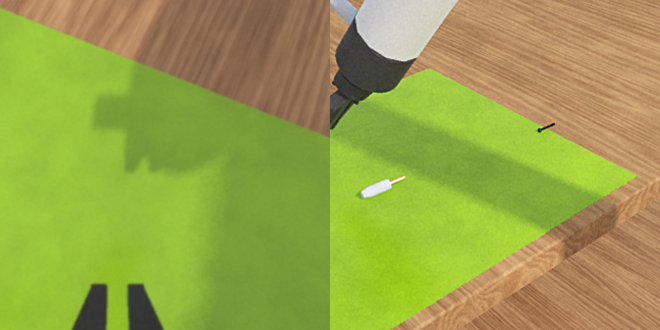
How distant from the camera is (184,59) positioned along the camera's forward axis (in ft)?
0.688

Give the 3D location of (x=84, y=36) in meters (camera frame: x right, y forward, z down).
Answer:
(-0.053, 0.205, -0.084)

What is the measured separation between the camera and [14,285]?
0.516ft

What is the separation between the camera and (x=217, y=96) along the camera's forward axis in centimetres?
20.4

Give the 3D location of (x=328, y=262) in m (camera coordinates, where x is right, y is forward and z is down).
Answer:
(0.083, 0.184, 0.050)

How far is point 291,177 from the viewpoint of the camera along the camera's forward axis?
19.5 cm

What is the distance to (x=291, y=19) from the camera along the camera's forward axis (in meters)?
0.229

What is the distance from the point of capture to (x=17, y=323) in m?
0.153

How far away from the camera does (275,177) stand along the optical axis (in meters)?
0.194

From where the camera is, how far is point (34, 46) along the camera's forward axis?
0.197 meters

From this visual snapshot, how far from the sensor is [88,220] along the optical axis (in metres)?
0.172
